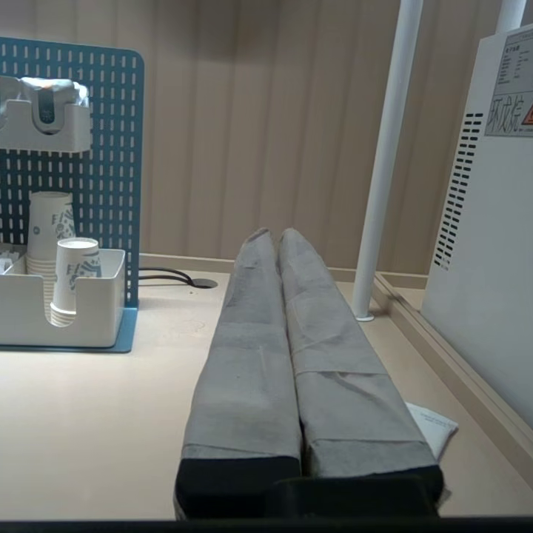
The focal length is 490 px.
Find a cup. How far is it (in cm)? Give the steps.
Pixel: (77, 249)
Edge pixels: (56, 273), (97, 276)
Span in the image = sqrt((97 - 56)^2 + (276 - 273)^2) = 41 px
Actual span: about 5.1 cm
Distance from the camera = focal length * actual span / span in the image = 490 * 5.1 / 41 = 61.0 cm
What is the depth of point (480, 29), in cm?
90.6
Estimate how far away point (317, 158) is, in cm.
97.8
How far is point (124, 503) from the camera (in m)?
0.404
